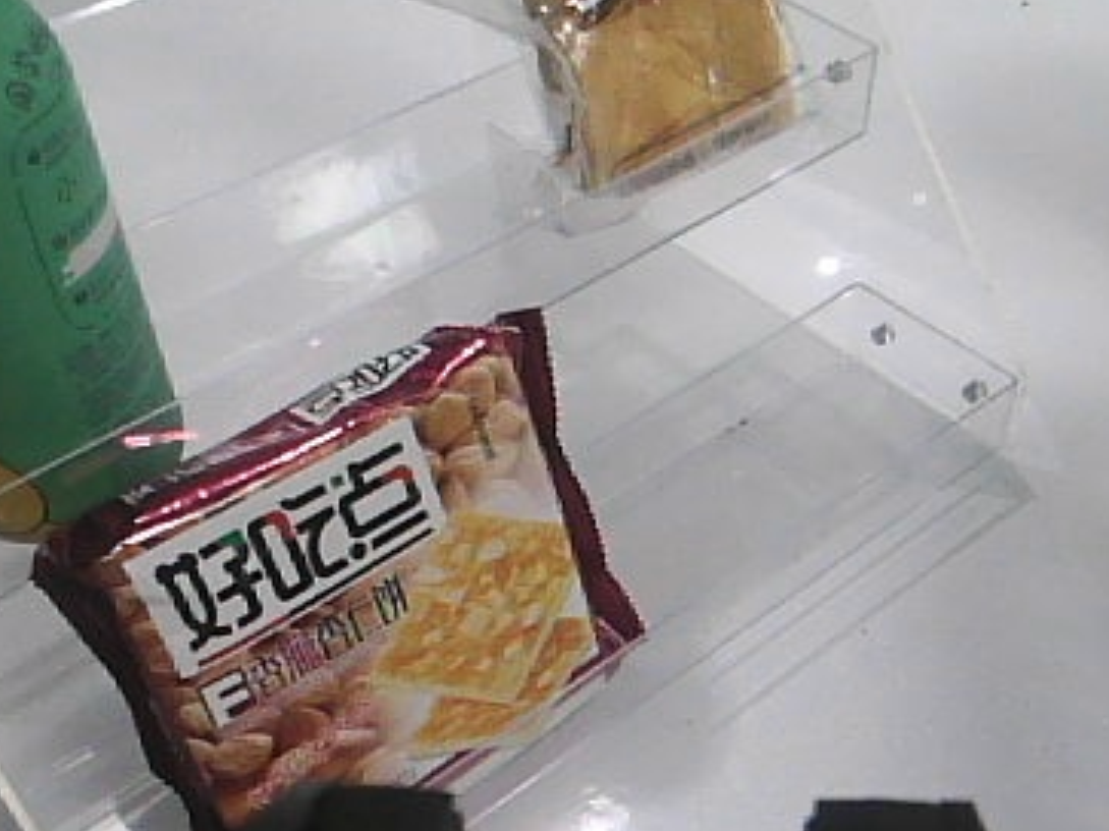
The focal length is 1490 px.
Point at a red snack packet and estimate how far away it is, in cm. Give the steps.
Pixel: (371, 594)
Edge pixels: (136, 716), (575, 481)
Span in the image = √((575 - 136)² + (716 - 481)²) = 498 px
Actual span ≈ 13.6 cm
Depth = focal length × actual span / span in the image = 1490 × 13.6 / 498 = 40.7 cm
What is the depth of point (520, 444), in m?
0.41
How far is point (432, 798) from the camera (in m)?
0.12
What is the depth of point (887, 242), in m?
0.64
